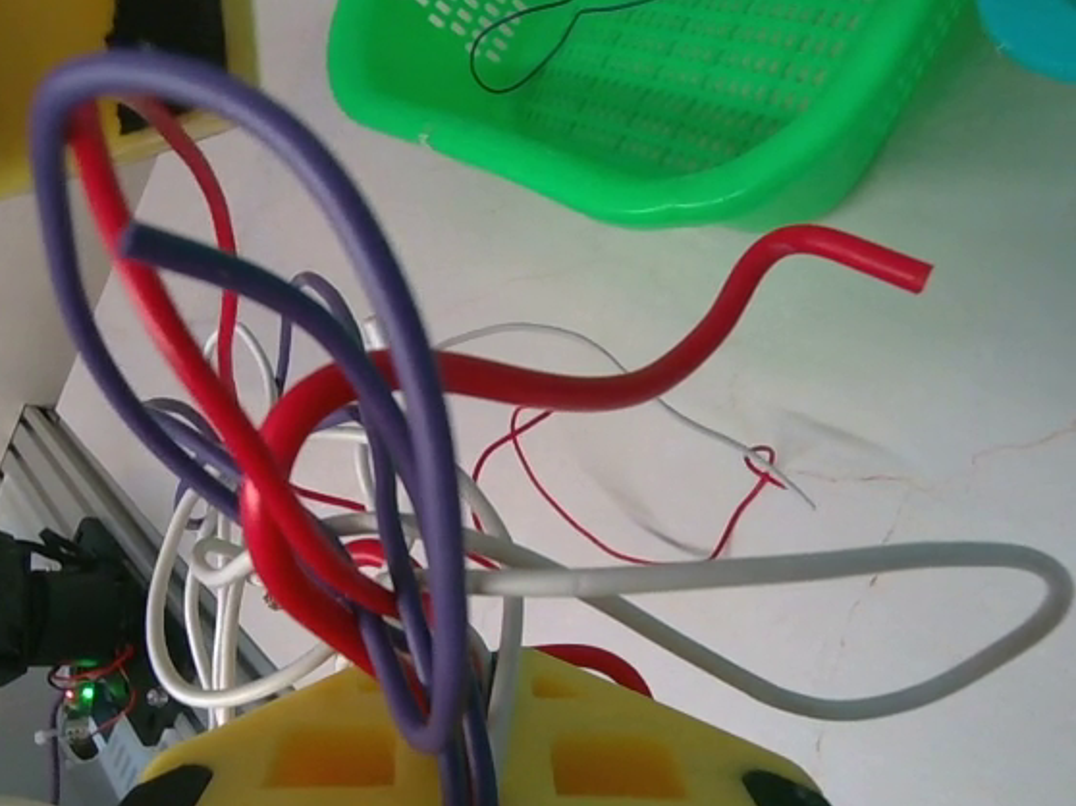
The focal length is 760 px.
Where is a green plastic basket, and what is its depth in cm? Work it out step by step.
Location: (741, 99)
Opposite edges: (334, 88), (913, 88)
Apparent span = 913 - 334 = 579 px
True span ≈ 23.1 cm
Depth = focal length × true span / apparent span = 760 × 23.1 / 579 = 30.3 cm
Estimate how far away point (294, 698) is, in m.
0.08
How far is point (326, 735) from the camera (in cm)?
7.1
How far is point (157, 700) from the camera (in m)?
0.48
